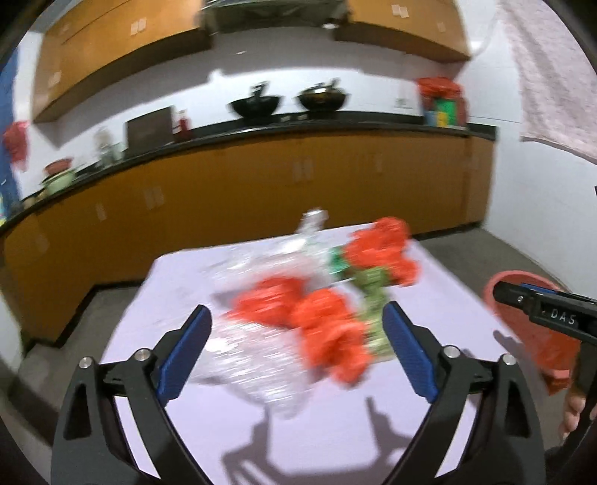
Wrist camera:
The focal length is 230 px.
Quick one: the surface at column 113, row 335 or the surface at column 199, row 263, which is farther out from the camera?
the surface at column 199, row 263
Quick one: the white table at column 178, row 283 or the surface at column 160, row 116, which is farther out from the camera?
the surface at column 160, row 116
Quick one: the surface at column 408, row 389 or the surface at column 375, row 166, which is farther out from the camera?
the surface at column 375, row 166
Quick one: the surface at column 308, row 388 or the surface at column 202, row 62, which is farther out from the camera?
the surface at column 202, row 62
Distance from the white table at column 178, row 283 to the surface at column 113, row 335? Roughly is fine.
approx. 0.18 m
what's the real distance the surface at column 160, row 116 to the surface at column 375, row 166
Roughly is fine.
approx. 1.48 m
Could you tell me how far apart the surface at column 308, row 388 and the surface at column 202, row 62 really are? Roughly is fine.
approx. 1.84 m
